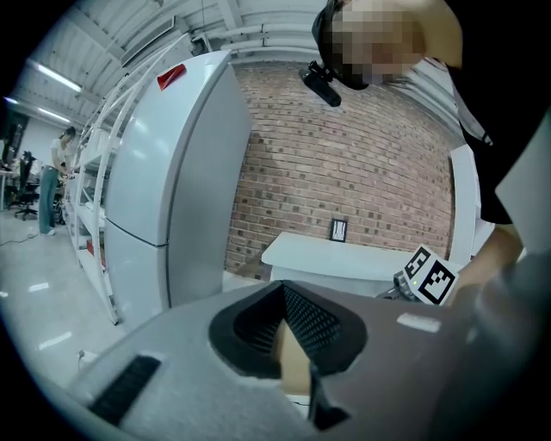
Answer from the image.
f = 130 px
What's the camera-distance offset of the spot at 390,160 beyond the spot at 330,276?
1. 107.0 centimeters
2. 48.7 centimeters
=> 2
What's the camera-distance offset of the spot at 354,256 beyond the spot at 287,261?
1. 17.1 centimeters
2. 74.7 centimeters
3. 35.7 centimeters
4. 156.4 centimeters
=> 1
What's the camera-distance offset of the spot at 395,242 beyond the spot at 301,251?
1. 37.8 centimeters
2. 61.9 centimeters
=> 1
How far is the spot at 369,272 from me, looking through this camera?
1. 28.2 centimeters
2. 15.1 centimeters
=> 1
